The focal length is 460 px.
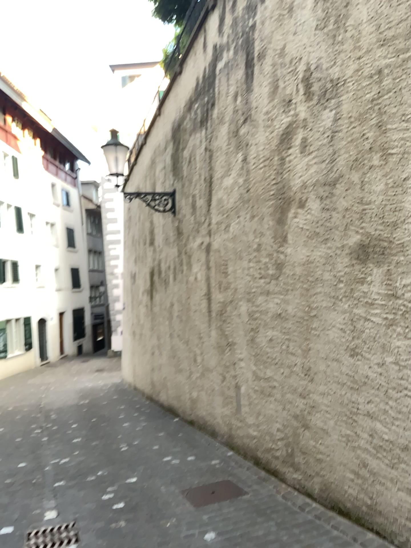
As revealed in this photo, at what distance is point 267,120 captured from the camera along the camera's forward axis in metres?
4.09

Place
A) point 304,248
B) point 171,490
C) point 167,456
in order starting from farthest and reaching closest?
1. point 167,456
2. point 171,490
3. point 304,248

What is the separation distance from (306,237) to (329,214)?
1.14ft

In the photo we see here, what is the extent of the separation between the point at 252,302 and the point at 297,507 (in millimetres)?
1787

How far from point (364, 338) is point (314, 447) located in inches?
41.1

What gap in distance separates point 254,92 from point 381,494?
11.5 ft

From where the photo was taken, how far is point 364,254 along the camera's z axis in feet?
9.06

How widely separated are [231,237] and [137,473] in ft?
8.26

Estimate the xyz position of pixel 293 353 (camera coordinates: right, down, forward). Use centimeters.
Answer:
(70, 67, 362)

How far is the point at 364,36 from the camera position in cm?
277

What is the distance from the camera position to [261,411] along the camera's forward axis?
166 inches

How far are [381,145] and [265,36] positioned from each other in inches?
86.6

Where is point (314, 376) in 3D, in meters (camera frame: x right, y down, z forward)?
(0.79, 0.78, 3.32)

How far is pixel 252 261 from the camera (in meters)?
4.39

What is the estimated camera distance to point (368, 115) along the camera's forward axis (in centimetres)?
272

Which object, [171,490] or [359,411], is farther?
[171,490]

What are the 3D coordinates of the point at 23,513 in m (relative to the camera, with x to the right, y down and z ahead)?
(-1.53, 2.08, 3.89)

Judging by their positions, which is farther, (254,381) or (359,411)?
(254,381)

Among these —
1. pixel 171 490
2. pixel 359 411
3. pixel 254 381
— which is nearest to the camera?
pixel 359 411

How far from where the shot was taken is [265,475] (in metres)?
4.05

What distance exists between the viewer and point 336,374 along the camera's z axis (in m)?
3.05

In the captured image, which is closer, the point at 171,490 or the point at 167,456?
the point at 171,490

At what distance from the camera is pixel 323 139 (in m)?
3.20
